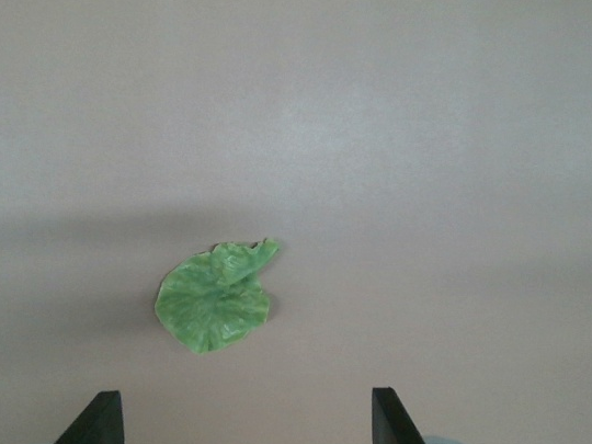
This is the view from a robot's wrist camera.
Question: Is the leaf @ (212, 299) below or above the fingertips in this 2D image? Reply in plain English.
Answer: In the 2D image, the leaf @ (212, 299) is above the fingertips.

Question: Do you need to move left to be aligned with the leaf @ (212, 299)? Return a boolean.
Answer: True

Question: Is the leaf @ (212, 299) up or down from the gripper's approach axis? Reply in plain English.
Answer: Go down.

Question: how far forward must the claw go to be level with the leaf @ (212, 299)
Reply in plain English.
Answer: Around 280 millimetres forward.

